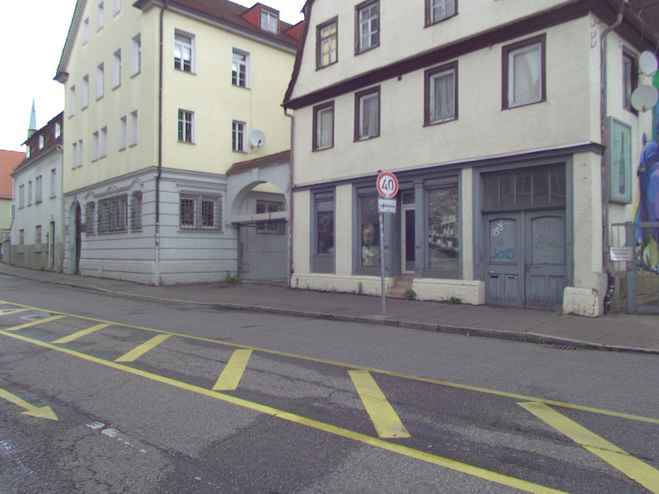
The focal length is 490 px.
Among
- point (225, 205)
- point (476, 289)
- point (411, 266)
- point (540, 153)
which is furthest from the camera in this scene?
point (225, 205)

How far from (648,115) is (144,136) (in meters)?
17.0

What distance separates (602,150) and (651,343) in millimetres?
4669

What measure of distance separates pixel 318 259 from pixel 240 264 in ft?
18.4

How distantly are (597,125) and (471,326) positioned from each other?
17.5 feet

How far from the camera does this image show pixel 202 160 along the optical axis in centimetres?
2004

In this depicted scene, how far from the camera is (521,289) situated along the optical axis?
39.2 feet

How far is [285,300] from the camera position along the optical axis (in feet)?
46.1

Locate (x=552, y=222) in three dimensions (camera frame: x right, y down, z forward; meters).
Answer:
(5.19, -0.56, 11.45)

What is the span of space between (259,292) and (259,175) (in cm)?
504

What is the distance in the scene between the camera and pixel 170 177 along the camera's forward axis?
756 inches

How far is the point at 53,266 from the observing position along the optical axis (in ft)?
92.9

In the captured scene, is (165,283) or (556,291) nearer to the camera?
(556,291)

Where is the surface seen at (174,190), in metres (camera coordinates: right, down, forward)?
(-6.24, -2.21, 19.36)

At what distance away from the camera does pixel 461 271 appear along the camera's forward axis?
12.9 m

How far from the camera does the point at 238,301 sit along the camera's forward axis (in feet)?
46.5

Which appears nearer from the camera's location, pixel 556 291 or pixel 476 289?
pixel 556 291

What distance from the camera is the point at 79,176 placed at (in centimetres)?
2486

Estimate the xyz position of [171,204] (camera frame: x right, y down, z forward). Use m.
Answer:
(-6.34, -1.66, 19.31)

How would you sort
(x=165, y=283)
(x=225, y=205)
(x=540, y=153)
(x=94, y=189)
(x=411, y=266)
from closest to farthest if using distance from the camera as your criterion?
(x=540, y=153), (x=411, y=266), (x=165, y=283), (x=225, y=205), (x=94, y=189)

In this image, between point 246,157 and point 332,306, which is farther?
point 246,157

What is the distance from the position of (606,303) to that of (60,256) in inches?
1074

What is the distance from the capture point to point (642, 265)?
35.3ft
